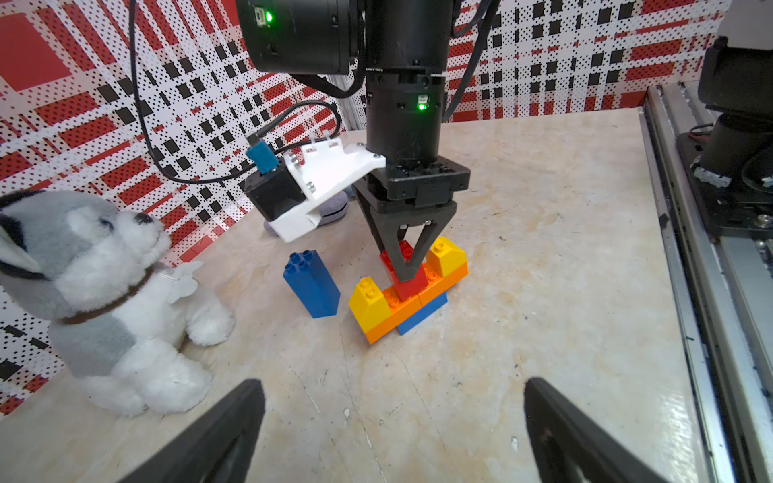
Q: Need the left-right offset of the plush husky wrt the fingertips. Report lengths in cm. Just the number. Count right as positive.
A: -26.3
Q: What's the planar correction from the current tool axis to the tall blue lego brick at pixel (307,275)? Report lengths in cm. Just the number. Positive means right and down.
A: (-9.1, 8.0)
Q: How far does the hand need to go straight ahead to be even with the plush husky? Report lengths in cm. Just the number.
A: 13.2
